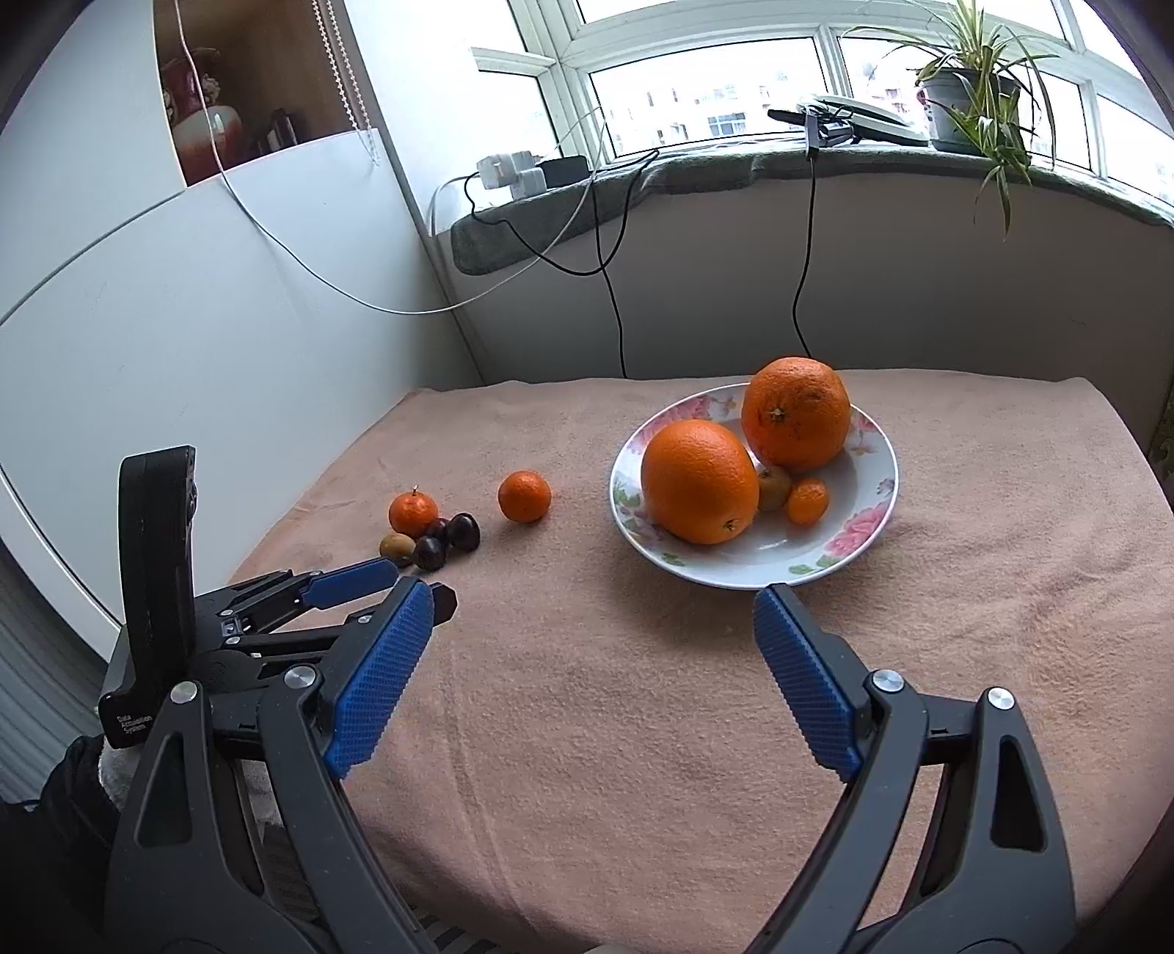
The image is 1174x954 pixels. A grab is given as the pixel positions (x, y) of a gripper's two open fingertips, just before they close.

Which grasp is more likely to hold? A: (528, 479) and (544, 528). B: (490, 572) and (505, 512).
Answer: A

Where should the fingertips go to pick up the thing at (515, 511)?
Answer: [[508, 531], [551, 482]]

